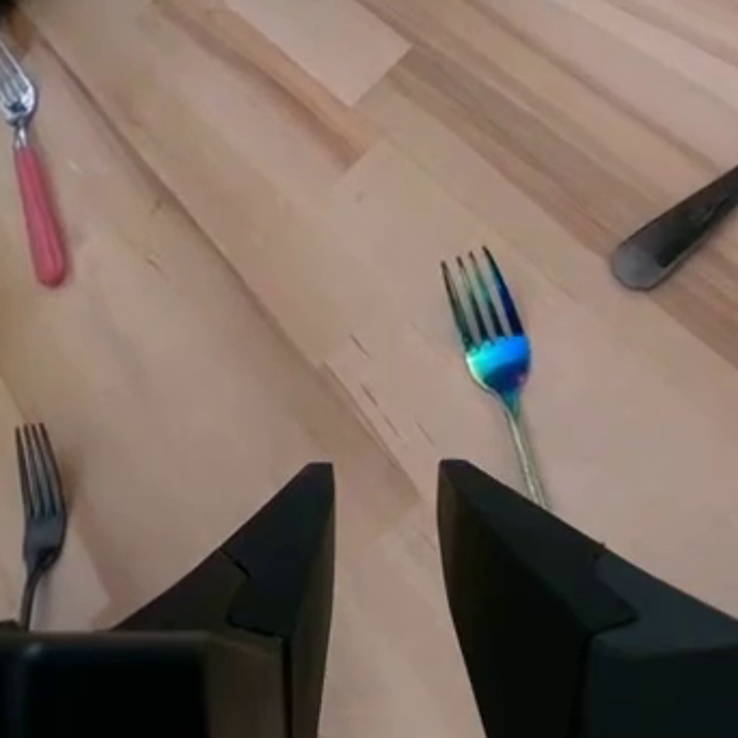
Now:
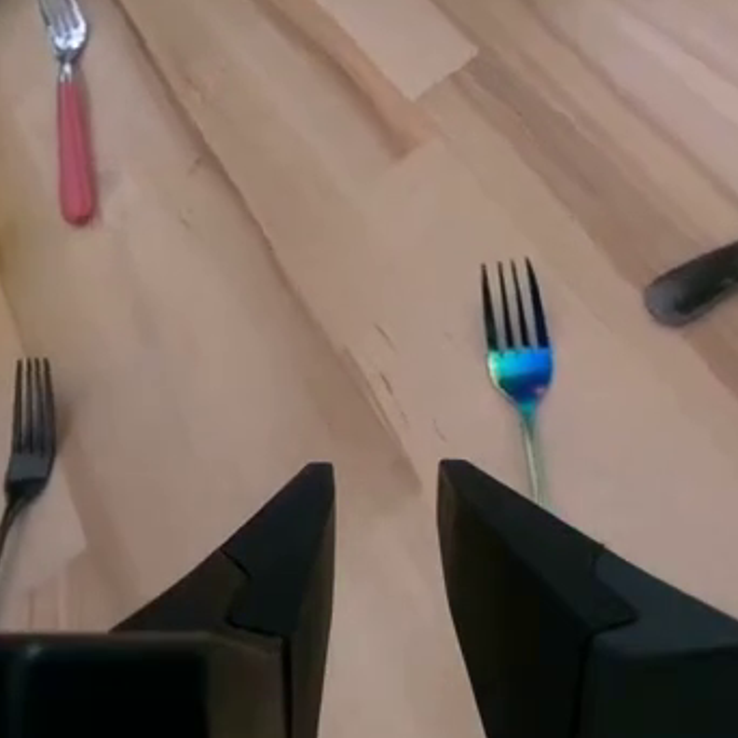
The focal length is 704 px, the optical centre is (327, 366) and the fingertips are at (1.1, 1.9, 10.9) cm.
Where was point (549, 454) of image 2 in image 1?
[538, 443]
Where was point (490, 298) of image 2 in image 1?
[457, 294]
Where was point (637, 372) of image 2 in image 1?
[614, 344]
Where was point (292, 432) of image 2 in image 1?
[285, 456]
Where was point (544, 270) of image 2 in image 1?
[506, 252]
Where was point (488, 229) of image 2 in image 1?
[444, 219]
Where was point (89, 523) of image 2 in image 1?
[107, 578]
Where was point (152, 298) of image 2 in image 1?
[133, 345]
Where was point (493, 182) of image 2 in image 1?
[442, 173]
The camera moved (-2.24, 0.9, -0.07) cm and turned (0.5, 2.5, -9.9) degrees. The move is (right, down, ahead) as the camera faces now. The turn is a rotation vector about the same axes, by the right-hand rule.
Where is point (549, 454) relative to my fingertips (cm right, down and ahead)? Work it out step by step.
In image 1: (538, 443)
Lens distortion: small
With the camera's turn undone = (538, 443) rotated by (-0.5, -2.5, 9.9) degrees = (489, 480)
Shift in x = 489 - 549 = -60 px
Pixels from centre = 489 - 327 = 162 px
Depth = (focal length * move right - pixels from centre * move ahead) / shift = (704 * (-2.24) - 162 * (-0.07)) / (-60) = (-1576.96 - (-11.34)) / (-60) = -1565.62 / (-60) = 26.1 cm
Right of the camera = (x - centre x) * depth / focal length = (549 - 327) * 26.1 / 704 = 8.2 cm
Down from the camera = (y - centre y) * depth / focal length = (454 - 366) * 26.1 / 704 = 3.3 cm
Offset = (right, down, depth) - fingertips = (8.2, 3.3, 26.1) - (1.1, 1.9, 10.9) = (7.1, 1.4, 15.2) cm
Is that point where the fingertips would close? no
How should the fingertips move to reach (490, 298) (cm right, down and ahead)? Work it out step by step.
In image 1: (457, 294)
Lens distortion: small
With the camera's turn undone = (457, 294) rotated by (-0.5, -2.5, 9.9) degrees = (435, 321)
Shift in x = 435 - 490 = -55 px
Pixels from centre = 435 - 327 = 108 px
Depth = (focal length * move right - pixels from centre * move ahead) / shift = (704 * (-2.24) - 108 * (-0.07)) / (-55) = (-1576.96 - (-7.56)) / (-55) = -1569.4 / (-55) = 28.5 cm
Right of the camera = (x - centre x) * depth / focal length = (490 - 327) * 28.5 / 704 = 6.6 cm
Down from the camera = (y - centre y) * depth / focal length = (298 - 366) * 28.5 / 704 = -2.8 cm
Offset = (right, down, depth) - fingertips = (6.6, -2.8, 28.5) - (1.1, 1.9, 10.9) = (5.5, -4.7, 17.6) cm
Is that point where the fingertips would close? no
